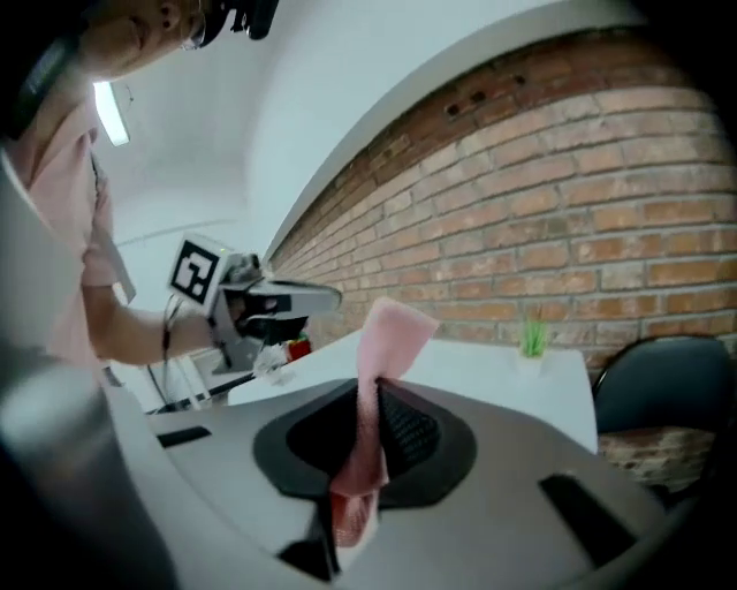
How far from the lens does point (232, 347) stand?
0.15 metres

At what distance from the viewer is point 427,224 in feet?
1.54

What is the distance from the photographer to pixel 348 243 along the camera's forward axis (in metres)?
0.76

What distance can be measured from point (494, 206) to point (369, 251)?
1.495 ft

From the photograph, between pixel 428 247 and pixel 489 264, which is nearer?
pixel 489 264

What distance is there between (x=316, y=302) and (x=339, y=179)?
2.456ft

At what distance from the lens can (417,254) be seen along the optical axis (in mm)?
520

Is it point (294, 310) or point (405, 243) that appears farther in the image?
point (405, 243)

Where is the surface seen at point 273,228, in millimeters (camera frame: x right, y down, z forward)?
(-698, -448, 1127)

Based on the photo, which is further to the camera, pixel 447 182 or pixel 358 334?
pixel 358 334

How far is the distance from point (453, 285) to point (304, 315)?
0.42 meters

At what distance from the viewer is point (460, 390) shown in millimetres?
301

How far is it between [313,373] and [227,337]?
0.42 m

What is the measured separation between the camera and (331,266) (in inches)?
36.09

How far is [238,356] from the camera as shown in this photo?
0.15m

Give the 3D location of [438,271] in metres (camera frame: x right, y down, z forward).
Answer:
(0.197, -0.056, 0.483)

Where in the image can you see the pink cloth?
[392, 328]

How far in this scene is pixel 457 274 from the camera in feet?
1.45
